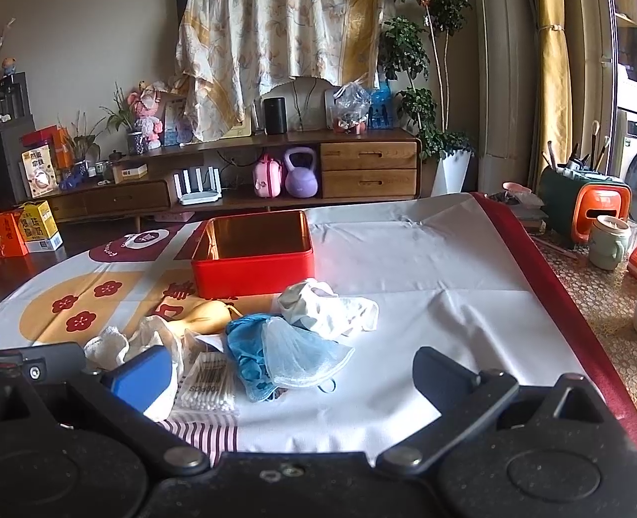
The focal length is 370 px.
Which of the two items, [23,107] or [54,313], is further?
[23,107]

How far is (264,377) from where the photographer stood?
0.349 metres

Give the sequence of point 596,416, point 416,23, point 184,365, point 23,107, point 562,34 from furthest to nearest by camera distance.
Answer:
point 23,107, point 416,23, point 562,34, point 184,365, point 596,416

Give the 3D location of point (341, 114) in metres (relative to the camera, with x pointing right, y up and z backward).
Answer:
(0.127, 0.756, -1.846)

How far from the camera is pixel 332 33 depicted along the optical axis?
173.7cm

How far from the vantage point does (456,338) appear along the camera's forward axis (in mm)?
428

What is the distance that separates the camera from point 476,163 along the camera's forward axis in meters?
1.940

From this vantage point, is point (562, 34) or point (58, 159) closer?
point (562, 34)

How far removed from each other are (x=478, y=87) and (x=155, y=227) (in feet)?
6.771

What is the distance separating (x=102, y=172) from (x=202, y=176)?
0.669 m

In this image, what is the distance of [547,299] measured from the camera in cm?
47.2

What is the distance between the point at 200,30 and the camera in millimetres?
1675

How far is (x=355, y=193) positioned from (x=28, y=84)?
2377mm

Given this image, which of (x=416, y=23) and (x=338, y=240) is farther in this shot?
(x=416, y=23)

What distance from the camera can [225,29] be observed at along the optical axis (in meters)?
1.693

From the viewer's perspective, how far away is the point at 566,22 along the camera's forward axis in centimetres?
122.1

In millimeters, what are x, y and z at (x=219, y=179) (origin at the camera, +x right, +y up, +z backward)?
(-546, 443, -1989)

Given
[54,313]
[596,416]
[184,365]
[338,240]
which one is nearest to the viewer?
[596,416]

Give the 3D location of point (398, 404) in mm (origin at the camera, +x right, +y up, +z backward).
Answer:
(80, -141, -339)

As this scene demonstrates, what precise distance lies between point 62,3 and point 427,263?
2.675 m

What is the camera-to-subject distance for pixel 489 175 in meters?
1.842

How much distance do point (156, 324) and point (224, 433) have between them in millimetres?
174

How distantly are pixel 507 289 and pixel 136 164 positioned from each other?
1.975 m
